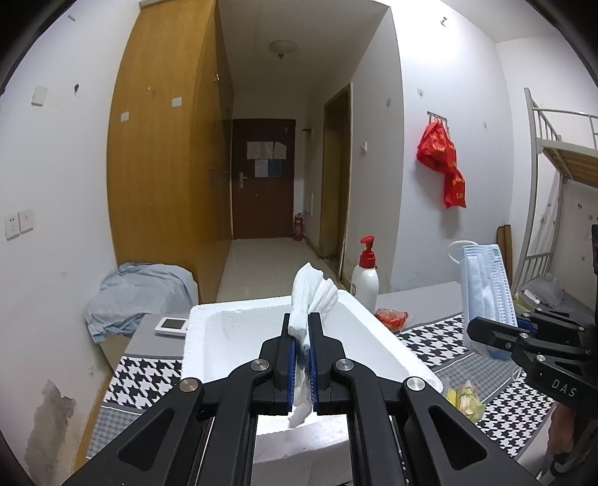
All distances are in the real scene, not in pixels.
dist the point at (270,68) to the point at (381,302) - 10.5ft
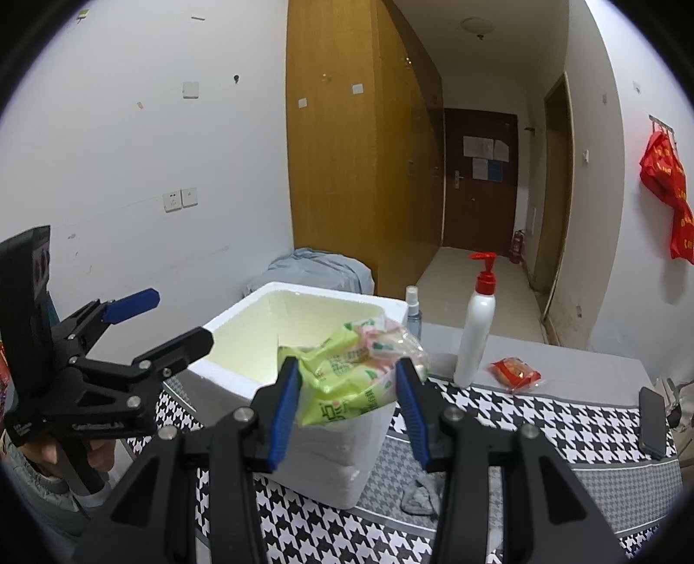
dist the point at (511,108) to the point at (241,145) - 11.4ft
